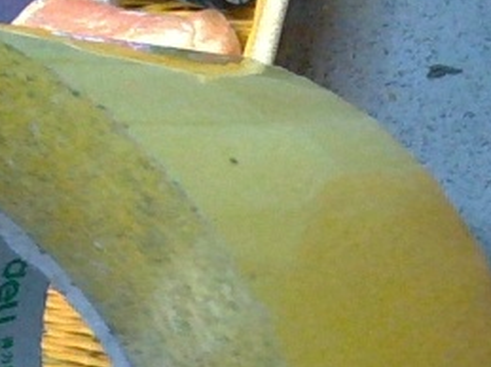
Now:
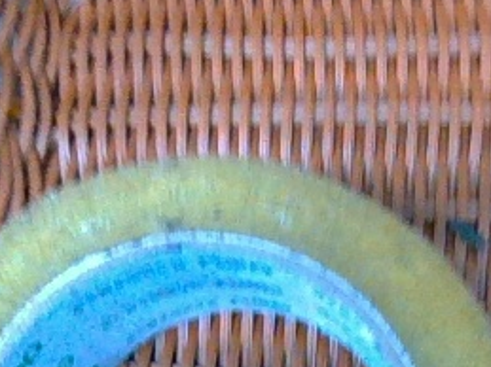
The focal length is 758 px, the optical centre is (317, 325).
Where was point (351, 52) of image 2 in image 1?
out of view
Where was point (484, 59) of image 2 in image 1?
out of view
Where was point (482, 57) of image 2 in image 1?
out of view
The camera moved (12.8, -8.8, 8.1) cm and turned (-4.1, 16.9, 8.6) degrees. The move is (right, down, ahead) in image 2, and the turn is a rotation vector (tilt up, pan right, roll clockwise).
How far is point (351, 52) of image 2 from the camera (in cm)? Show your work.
In image 1: out of view, so can't triangulate
Depth ≈ 19.5 cm
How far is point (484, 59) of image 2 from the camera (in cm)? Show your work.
In image 1: out of view, so can't triangulate
Depth ≈ 19.1 cm
